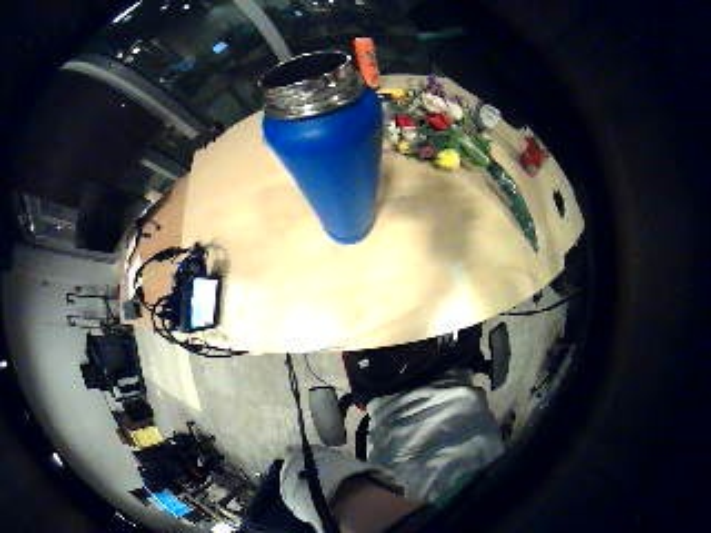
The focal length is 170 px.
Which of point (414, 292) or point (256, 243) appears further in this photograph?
point (256, 243)

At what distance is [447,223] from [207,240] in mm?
481

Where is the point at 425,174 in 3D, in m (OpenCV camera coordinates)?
(0.201, -0.162, 0.224)

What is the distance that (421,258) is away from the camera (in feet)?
0.742

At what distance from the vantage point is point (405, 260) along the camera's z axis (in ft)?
0.771

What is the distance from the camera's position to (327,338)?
0.267 meters

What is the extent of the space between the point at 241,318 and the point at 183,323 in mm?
111

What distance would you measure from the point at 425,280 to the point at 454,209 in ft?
0.414

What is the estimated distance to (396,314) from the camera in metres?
0.234

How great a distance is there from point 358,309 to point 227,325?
26.6cm

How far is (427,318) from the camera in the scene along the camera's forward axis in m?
0.216

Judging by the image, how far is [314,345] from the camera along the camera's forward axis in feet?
0.895

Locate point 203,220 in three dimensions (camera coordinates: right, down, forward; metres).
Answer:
(-0.257, -0.129, 0.391)

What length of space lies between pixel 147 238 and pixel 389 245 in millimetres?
939

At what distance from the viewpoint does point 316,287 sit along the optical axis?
0.279 metres

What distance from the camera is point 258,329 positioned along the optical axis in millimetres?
312

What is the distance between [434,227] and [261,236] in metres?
0.299

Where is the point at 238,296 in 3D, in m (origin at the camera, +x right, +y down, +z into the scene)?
(-0.131, 0.050, 0.332)

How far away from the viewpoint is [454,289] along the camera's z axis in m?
0.203

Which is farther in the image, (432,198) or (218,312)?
(218,312)
